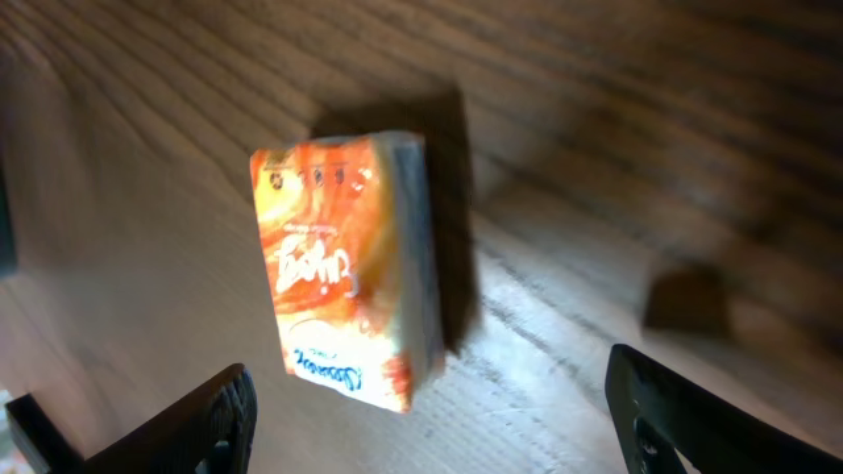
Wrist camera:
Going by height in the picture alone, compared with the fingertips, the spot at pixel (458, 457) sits lower.
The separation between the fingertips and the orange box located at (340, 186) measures 50mm.
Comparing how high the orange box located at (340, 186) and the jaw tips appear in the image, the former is higher.
